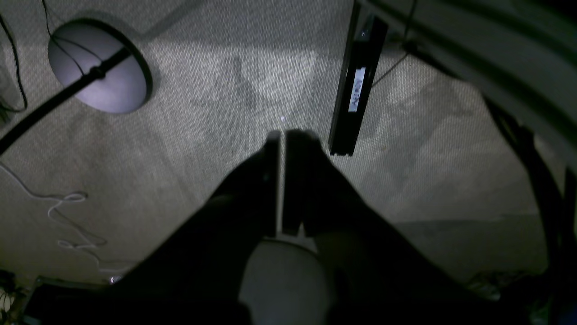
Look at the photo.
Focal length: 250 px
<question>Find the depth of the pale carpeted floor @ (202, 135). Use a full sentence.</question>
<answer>The image puts the pale carpeted floor @ (202, 135) at a depth of 72.3 centimetres.</answer>
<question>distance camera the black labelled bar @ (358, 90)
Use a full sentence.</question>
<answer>The z-distance from the camera to the black labelled bar @ (358, 90) is 59.2 centimetres.</answer>
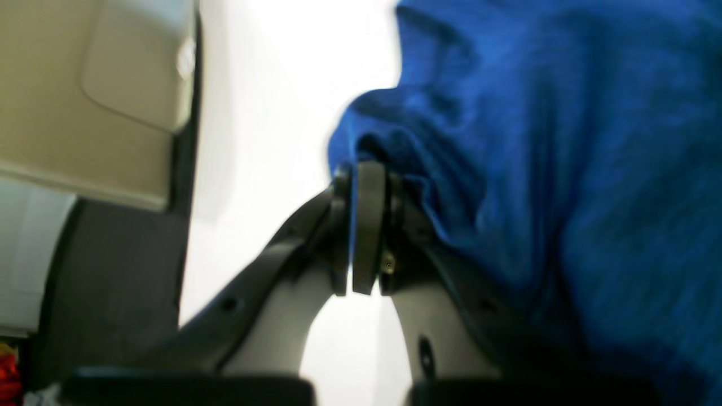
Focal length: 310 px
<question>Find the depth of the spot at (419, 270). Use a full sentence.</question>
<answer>The image puts the spot at (419, 270) at a depth of 8.3 centimetres.</answer>
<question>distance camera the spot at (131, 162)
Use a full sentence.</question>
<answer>The z-distance from the camera to the spot at (131, 162) is 33.4 centimetres.</answer>
